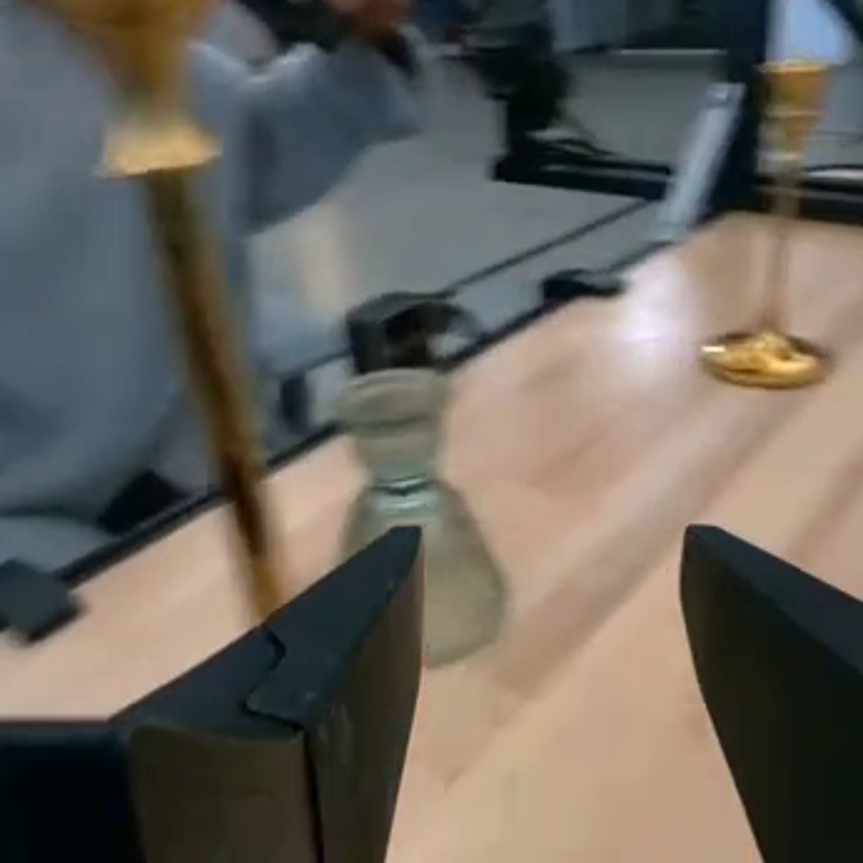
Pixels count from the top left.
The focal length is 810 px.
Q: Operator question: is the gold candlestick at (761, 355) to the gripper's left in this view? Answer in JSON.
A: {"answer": false}
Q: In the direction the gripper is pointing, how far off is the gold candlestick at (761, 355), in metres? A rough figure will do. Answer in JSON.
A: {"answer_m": 0.34}
